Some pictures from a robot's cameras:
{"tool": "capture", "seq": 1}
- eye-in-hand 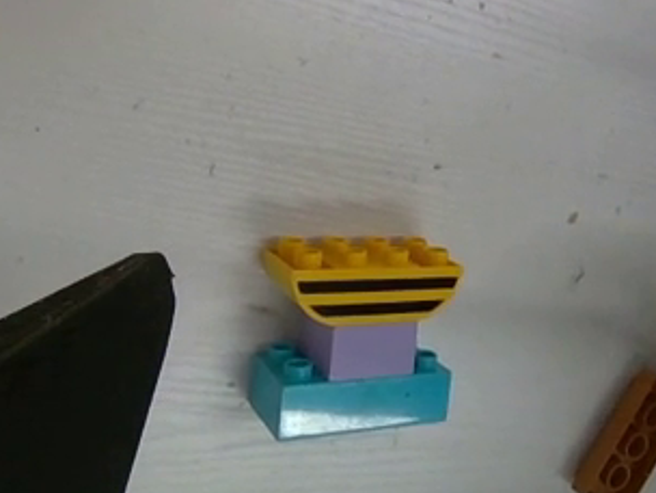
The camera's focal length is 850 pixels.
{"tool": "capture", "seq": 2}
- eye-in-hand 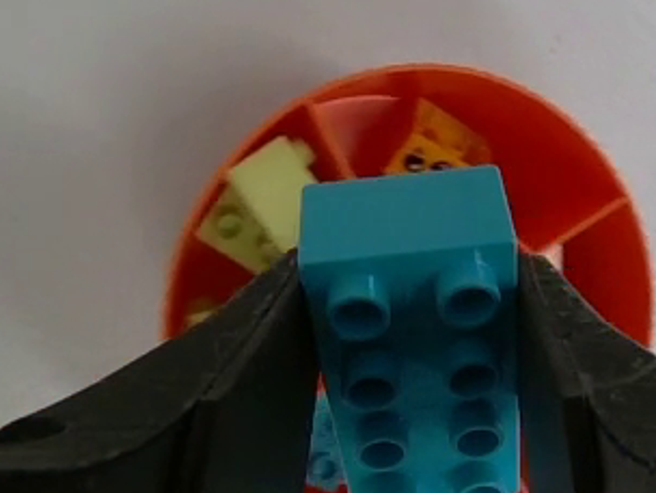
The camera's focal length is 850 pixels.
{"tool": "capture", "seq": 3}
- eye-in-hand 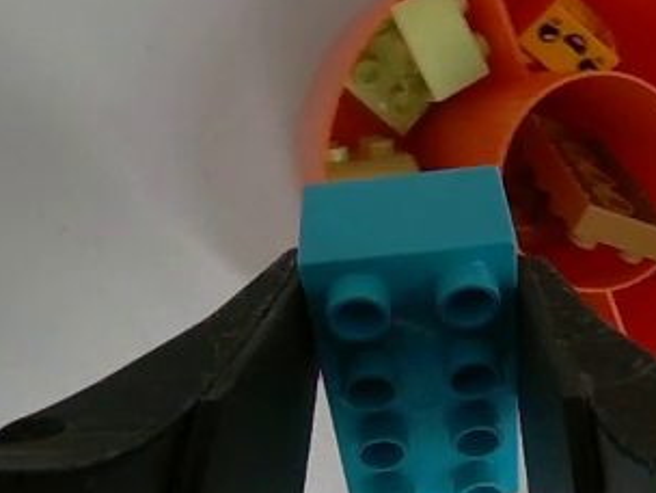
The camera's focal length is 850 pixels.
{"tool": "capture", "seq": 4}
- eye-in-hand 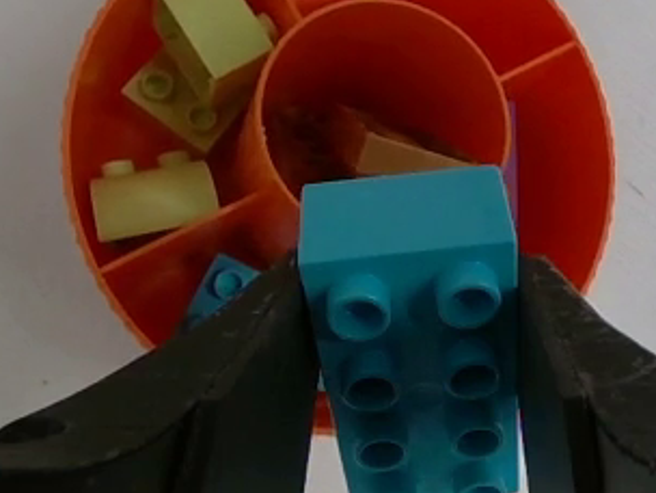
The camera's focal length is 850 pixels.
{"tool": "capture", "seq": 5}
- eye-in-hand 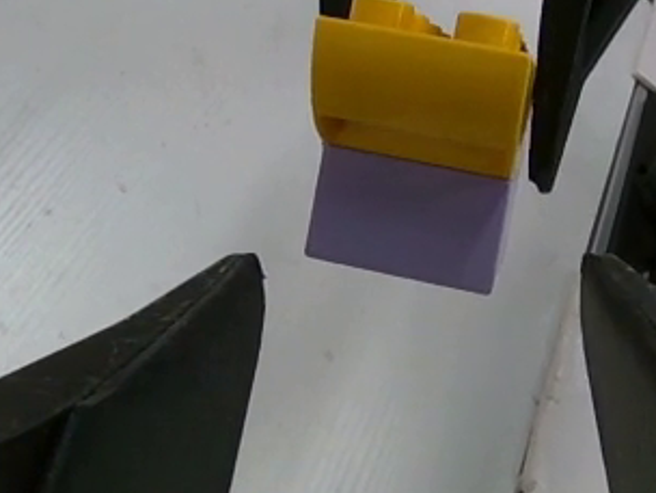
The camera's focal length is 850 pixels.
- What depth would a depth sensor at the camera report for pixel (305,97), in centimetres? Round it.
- 48 centimeters
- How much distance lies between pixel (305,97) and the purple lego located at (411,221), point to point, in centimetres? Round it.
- 35 centimeters
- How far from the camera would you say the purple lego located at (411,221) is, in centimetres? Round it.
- 13 centimeters
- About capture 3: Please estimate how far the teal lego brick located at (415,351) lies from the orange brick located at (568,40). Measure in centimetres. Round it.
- 18 centimeters
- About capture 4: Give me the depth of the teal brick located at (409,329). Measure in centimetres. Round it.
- 13 centimeters
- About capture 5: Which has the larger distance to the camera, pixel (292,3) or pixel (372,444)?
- pixel (292,3)
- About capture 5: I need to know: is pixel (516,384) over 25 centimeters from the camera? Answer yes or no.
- yes
